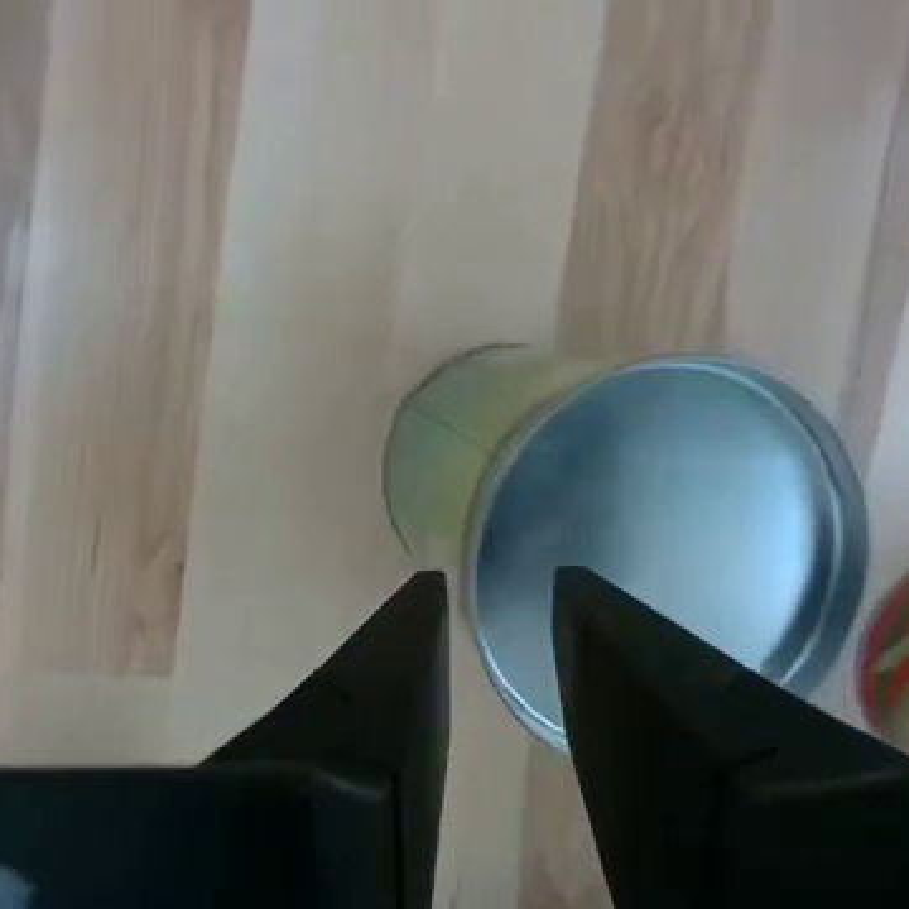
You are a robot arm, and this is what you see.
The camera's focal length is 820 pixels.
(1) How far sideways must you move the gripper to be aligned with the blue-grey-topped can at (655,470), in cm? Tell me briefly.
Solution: It comes to 2.7 cm right.
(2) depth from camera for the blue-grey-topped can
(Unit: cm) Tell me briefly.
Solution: Close to 13.3 cm.
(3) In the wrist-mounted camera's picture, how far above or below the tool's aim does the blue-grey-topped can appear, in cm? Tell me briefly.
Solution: About 0.9 cm up.
